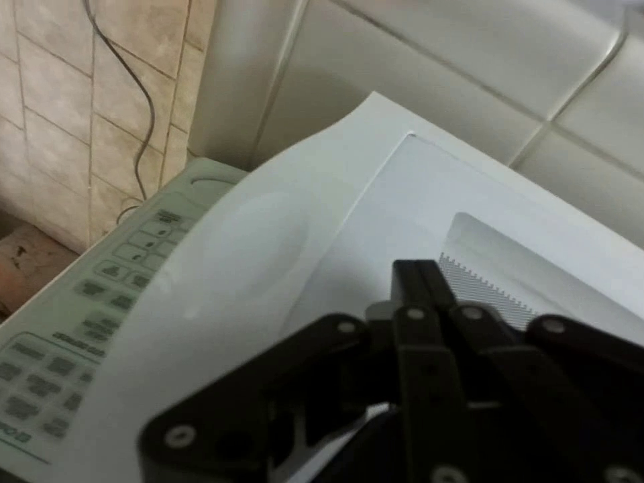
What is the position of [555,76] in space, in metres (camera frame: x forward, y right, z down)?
(0.252, 0.120, -0.085)

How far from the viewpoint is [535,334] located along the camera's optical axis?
12.0 centimetres

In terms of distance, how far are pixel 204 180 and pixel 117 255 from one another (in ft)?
0.283

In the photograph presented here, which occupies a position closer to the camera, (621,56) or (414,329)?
(414,329)

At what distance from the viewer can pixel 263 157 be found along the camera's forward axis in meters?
0.359

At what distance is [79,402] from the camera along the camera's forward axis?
0.693 ft

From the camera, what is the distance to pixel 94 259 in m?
0.273

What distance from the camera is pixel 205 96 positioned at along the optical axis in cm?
34.3

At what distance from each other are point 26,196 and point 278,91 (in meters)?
2.386

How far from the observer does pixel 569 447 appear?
7.5 cm

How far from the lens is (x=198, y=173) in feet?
1.128

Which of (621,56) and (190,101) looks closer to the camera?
(621,56)

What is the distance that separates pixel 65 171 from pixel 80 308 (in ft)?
6.860

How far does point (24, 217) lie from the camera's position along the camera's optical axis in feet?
7.873

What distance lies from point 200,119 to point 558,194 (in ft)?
0.803

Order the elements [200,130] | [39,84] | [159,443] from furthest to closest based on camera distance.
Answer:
1. [39,84]
2. [200,130]
3. [159,443]

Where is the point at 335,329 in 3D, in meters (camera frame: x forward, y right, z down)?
(0.118, 0.003, 0.021)

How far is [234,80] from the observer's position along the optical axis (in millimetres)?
327

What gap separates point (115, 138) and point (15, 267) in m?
0.787

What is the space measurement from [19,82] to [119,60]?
53.0cm

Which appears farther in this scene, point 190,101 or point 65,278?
point 190,101

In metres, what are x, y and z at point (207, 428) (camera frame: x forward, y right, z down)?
(0.087, -0.020, 0.033)

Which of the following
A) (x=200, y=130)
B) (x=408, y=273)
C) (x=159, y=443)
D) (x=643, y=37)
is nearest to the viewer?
(x=159, y=443)
